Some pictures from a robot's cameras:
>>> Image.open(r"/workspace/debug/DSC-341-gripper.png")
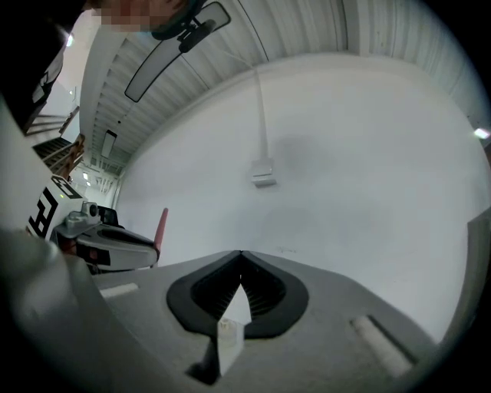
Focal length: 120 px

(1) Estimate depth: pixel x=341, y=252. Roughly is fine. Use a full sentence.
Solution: Pixel x=341, y=252 is at a depth of 24 centimeters.
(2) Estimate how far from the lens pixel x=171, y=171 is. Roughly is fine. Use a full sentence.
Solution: The distance between the lens and pixel x=171, y=171 is 76 centimeters.
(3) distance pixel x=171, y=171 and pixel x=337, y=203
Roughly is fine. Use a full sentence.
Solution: As the crow flies, pixel x=171, y=171 to pixel x=337, y=203 is 94 centimeters.
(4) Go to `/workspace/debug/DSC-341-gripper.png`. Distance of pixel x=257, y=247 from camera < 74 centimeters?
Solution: yes
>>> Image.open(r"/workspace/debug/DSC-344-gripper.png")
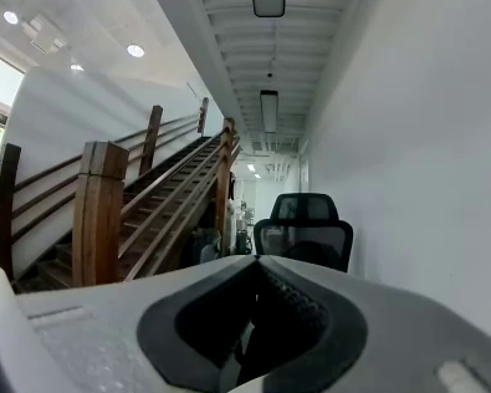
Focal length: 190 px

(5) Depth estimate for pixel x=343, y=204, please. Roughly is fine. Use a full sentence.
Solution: Seen from the camera, pixel x=343, y=204 lies at a depth of 125 centimeters.
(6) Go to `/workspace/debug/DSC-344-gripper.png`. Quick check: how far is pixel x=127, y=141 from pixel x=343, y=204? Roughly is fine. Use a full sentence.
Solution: The estimated distance from pixel x=343, y=204 to pixel x=127, y=141 is 331 centimeters.
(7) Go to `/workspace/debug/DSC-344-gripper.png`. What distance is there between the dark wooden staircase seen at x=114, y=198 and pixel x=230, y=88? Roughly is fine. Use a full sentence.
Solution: Measured in 3D, the distance from the dark wooden staircase seen at x=114, y=198 to pixel x=230, y=88 is 190 centimeters.
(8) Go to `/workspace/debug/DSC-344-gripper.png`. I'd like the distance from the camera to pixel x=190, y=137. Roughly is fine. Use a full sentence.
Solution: The z-distance from the camera to pixel x=190, y=137 is 464 centimeters.
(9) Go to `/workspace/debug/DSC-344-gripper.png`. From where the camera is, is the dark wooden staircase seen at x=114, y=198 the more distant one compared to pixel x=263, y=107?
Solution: no
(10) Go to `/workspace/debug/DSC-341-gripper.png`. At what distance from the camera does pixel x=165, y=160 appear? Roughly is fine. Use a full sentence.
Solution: The range from the camera to pixel x=165, y=160 is 87 centimeters.
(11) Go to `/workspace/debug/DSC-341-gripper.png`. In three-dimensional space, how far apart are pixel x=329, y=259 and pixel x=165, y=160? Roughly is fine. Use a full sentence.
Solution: The distance separating pixel x=329, y=259 and pixel x=165, y=160 is roughly 119 centimeters.
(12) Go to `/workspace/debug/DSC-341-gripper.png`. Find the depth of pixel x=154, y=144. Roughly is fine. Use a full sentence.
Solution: Pixel x=154, y=144 has a depth from the camera of 123 centimeters.
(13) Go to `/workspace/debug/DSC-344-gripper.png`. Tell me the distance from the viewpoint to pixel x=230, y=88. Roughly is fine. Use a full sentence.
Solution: The z-distance from the camera to pixel x=230, y=88 is 212 centimeters.
